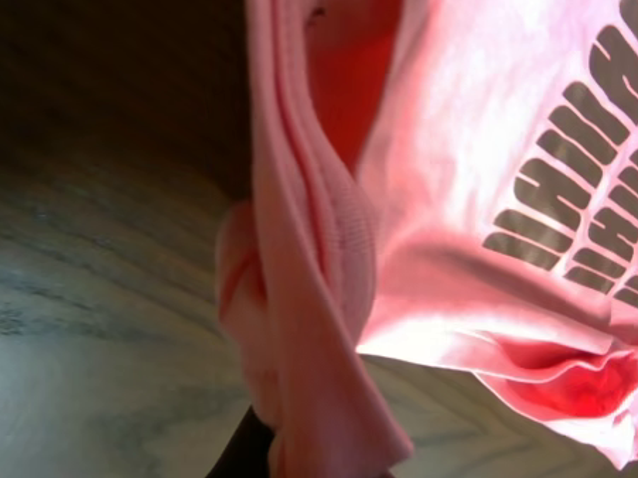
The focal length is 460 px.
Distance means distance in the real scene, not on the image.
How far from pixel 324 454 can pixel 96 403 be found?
9.1 cm

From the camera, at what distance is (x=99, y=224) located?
0.106 meters

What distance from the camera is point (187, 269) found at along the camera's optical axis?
0.124 meters

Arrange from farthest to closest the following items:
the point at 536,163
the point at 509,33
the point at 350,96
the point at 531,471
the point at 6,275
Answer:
the point at 531,471, the point at 536,163, the point at 509,33, the point at 350,96, the point at 6,275

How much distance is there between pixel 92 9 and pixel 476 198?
140mm

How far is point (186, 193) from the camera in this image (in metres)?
0.115

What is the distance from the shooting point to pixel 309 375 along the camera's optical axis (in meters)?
0.074

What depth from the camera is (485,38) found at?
0.485 feet

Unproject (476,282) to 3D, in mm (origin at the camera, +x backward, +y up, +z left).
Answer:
(-198, -18, -66)

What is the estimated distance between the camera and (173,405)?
0.460 feet

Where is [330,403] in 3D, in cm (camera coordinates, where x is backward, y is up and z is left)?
(-7.3, -2.6, -0.2)

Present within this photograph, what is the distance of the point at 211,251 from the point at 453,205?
0.093 m

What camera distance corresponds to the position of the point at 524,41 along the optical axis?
0.156 metres

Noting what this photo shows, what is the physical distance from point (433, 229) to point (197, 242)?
0.294ft

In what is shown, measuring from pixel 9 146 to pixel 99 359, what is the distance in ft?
0.197

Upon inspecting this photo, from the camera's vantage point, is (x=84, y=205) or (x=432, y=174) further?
(x=432, y=174)

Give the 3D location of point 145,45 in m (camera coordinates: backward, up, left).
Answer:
(-0.096, 0.041, 0.037)

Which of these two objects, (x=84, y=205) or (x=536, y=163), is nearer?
(x=84, y=205)

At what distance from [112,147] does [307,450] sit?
7.6 cm

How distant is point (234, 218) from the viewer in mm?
122

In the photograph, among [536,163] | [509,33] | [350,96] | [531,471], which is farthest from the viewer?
[531,471]

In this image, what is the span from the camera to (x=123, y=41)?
9.4 centimetres

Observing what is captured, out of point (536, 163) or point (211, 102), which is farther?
point (536, 163)
